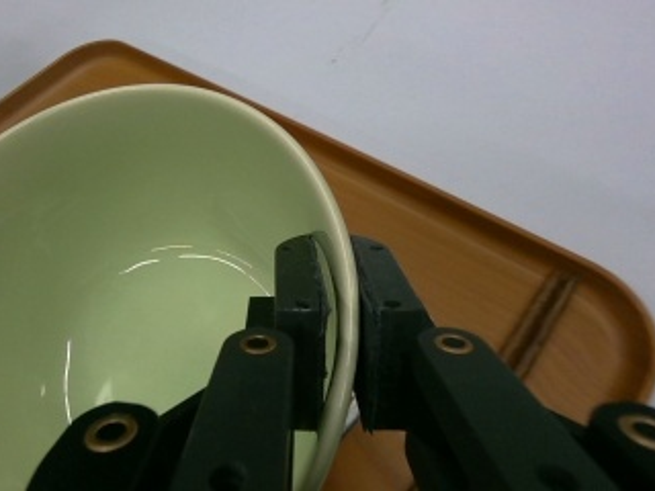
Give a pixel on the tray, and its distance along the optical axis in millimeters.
column 492, row 277, 195 millimetres
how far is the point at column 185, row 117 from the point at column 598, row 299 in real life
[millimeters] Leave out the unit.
169
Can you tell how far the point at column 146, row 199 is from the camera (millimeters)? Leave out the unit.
161
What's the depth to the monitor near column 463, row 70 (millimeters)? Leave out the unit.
Not in this picture
